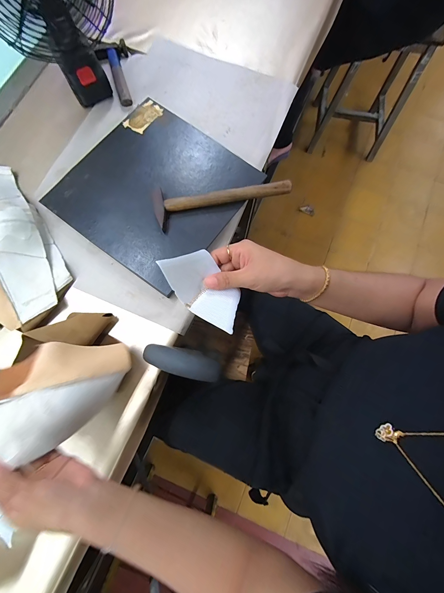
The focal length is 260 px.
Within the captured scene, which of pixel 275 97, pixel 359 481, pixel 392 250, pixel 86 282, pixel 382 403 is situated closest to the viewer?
pixel 359 481

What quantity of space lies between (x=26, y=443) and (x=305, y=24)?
3.070ft

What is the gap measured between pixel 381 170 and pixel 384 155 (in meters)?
0.068

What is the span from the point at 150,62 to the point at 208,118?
0.198 meters

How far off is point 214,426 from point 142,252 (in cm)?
37.9

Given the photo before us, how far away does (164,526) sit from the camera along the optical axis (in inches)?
11.54

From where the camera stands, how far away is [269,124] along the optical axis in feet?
1.765

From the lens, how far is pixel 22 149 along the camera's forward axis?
52.7 cm

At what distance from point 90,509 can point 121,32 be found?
2.909 ft

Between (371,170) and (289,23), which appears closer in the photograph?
(289,23)

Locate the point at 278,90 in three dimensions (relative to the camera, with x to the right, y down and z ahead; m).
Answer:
(0.118, -0.433, 0.540)

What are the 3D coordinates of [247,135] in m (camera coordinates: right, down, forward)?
(0.053, -0.336, 0.538)

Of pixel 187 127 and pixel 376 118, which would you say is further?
pixel 376 118

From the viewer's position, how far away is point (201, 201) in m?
0.460

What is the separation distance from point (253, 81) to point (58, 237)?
513 mm

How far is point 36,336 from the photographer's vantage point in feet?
1.330

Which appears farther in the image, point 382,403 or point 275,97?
point 275,97

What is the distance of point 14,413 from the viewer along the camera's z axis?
0.313 m

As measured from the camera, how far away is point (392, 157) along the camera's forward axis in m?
1.279

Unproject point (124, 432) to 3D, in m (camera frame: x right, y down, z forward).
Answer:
(-0.156, 0.219, 0.413)

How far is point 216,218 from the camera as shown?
47.2cm

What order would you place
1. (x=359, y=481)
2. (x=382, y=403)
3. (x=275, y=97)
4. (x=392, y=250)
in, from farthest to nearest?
(x=392, y=250) > (x=275, y=97) > (x=382, y=403) > (x=359, y=481)

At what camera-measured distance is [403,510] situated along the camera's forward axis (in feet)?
0.610
